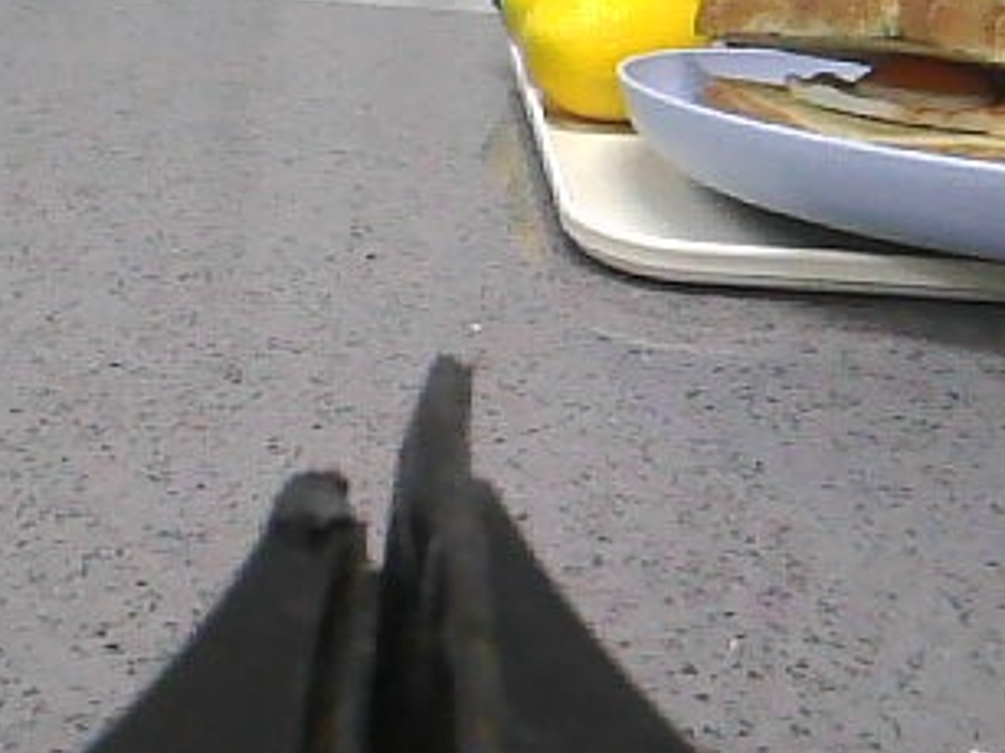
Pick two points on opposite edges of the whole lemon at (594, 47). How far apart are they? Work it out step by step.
Actual span ≈ 5.9 cm
Opposite edges: (522, 47), (685, 47)
Span in the image = 685 - 522 = 163 px
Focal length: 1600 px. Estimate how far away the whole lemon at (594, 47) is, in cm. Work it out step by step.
Depth = focal length * actual span / span in the image = 1600 * 5.9 / 163 = 57.9 cm
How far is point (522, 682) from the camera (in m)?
0.085
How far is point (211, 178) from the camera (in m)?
0.521
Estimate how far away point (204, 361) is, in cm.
39.0
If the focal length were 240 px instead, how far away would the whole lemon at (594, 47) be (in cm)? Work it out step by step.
Depth = focal length * actual span / span in the image = 240 * 5.9 / 163 = 8.7 cm
